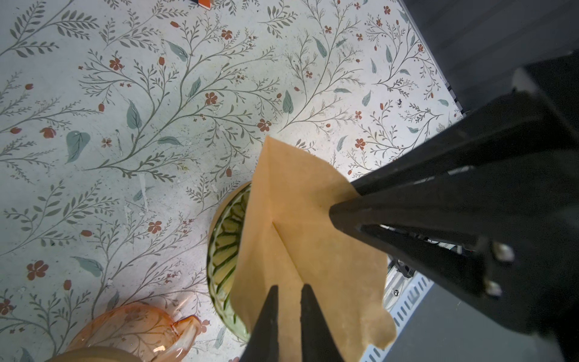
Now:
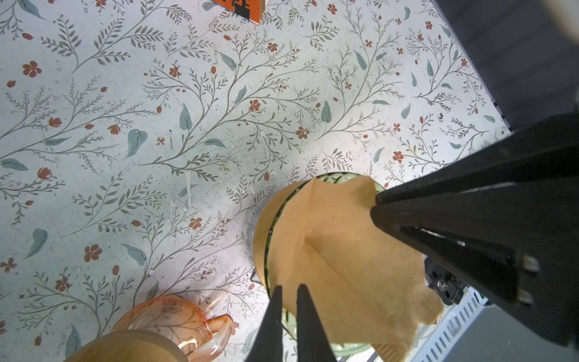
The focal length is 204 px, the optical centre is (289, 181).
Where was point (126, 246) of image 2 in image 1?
[77, 258]
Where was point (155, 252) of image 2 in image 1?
[112, 261]
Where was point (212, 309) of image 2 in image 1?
[180, 311]
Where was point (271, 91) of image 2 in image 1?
[228, 82]
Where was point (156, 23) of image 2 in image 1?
[87, 8]
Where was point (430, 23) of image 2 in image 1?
[388, 8]
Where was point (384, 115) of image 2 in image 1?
[346, 104]
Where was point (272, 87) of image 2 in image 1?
[229, 78]
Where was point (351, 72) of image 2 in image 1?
[311, 60]
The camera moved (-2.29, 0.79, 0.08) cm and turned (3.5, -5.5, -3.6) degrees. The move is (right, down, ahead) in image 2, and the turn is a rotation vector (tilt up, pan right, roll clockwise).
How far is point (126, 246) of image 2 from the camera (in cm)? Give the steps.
Same point in image 1: (77, 258)
Lens distortion: small
With the camera's turn undone = (77, 258) rotated by (-3.5, 5.5, 3.6) degrees = (106, 253)
Shift in x = 106 - 126 = -20 px
Pixels from centre = 106 - 289 = -183 px
Depth = (focal length * move right - pixels from centre * move ahead) / shift = (204 * (-2.29) - (-183) * 0.08) / (-20) = (-467.16 - (-14.64)) / (-20) = -452.52 / (-20) = 22.6 cm
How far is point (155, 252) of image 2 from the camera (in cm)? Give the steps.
Same point in image 1: (112, 261)
Lens distortion: small
With the camera's turn undone = (112, 261) rotated by (-3.5, 5.5, 3.6) degrees = (136, 259)
Shift in x = 136 - 155 = -19 px
Pixels from centre = 136 - 289 = -153 px
Depth = (focal length * move right - pixels from centre * move ahead) / shift = (204 * (-2.29) - (-153) * 0.08) / (-19) = (-467.16 - (-12.24)) / (-19) = -454.92 / (-19) = 23.9 cm
